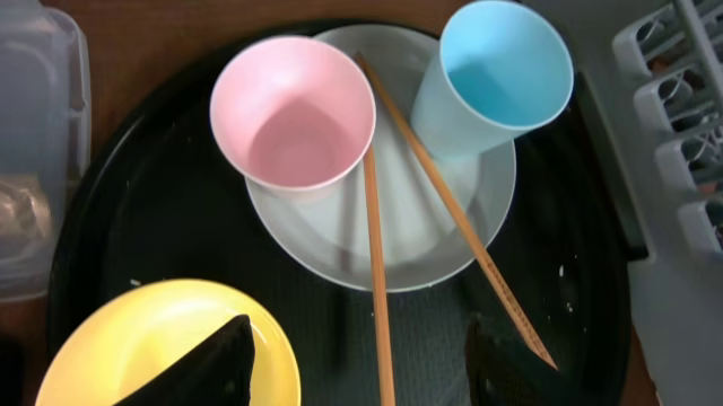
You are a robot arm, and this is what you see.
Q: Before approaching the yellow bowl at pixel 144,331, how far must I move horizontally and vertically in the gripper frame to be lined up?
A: 0.122m left, 0.082m down.
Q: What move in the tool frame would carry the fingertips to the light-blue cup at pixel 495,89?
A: 0.086m right, 0.035m up, 0.174m forward.
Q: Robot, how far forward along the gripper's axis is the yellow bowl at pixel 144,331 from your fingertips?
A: About 0.081m.
